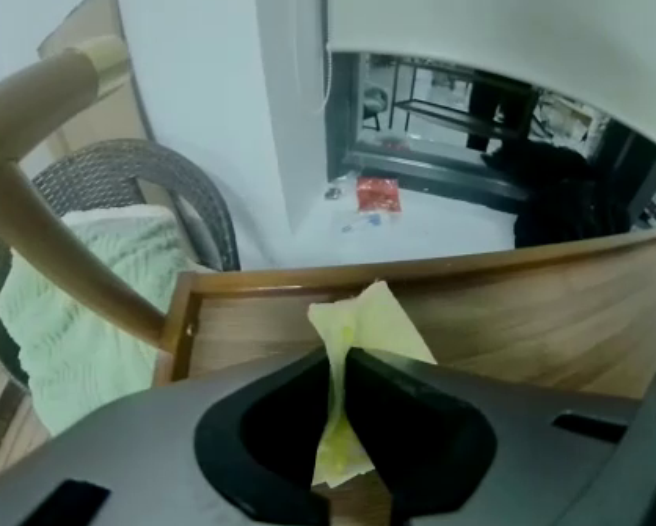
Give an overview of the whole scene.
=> Black gripper jaws pinch a pale yellow cloth above a wooden surface with a raised edge. On the left, a light green textile lies on a dark woven chair beside a wooden frame. Behind, a white sill holds a red packet in front of a window with a partly lowered blind.
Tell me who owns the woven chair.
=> Can't tell from the photo.
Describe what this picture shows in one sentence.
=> A gripper with black jaws holds a pale yellow cloth over a wooden surface, with a woven chair and a window nearby.
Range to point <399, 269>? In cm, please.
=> Judging by eye, point <399, 269> is 13.2 centimetres from the camera.
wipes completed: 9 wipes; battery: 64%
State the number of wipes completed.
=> 9 wipes
